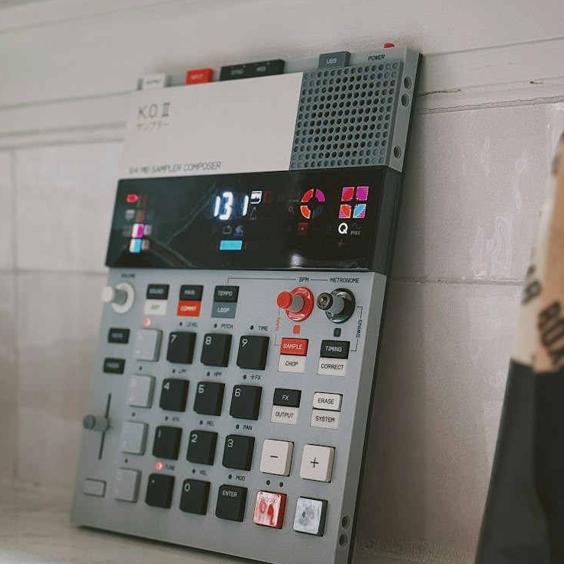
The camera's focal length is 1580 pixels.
Measured across, the speaker grille comes to 53 millimetres.
The maximum extent of the electronic sampler device is roughly 235 millimetres.
The camera depth at the electronic sampler device is 751 millimetres.
The speaker grille sits 731 millimetres from the camera.
